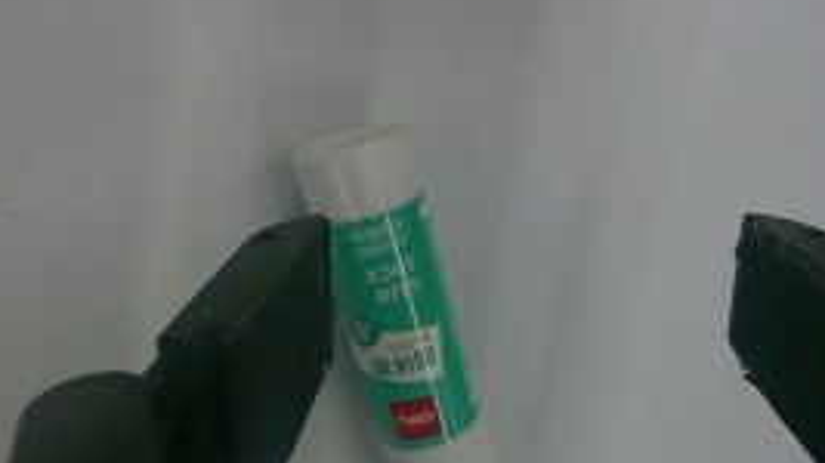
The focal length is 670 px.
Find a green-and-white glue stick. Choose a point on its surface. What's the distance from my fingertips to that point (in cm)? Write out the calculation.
Where the fingertips would meet: pixel (527, 260), depth ≈ 11.2 cm
Green-and-white glue stick: pixel (403, 319), depth ≈ 13.9 cm
Ahead = object depth - fingertip depth = 13.9 - 11.2 = 2.7 cm
Right of the fingertips ≈ -2.4 cm
Down from the fingertips ≈ 1.4 cm
Straight-line distance = √(ahead² + right² + down²) = √(2.7² + (-2.4)² + 1.4²) = 3.9 cm
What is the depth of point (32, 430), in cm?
6.1
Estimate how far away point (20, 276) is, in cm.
12.8
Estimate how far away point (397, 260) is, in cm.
13.6
